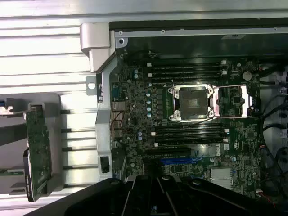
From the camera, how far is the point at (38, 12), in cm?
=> 36.5 cm.
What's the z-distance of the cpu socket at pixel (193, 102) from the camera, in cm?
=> 36.0 cm.
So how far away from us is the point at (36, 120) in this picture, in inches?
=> 12.1 in.
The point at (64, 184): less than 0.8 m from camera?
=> Yes.
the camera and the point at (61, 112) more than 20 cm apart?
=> Yes.
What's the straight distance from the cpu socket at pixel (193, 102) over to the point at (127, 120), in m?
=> 0.138 m.
